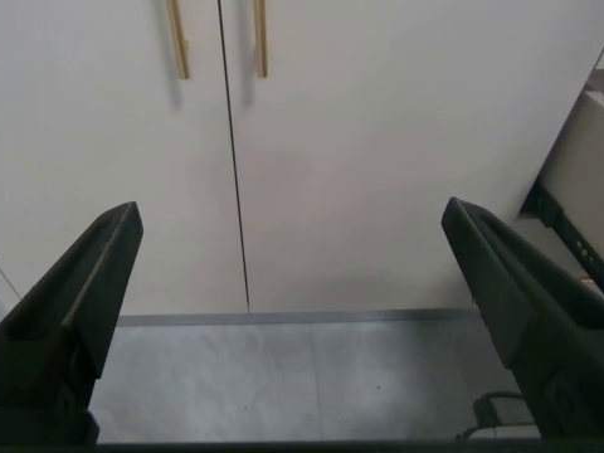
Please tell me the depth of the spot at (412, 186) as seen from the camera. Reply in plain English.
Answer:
The spot at (412, 186) appears at a camera distance of 550 mm.
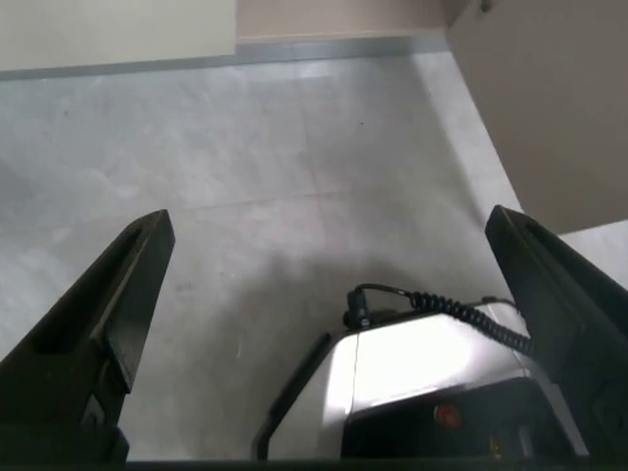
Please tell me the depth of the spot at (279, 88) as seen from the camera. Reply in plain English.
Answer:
The spot at (279, 88) appears at a camera distance of 781 mm.
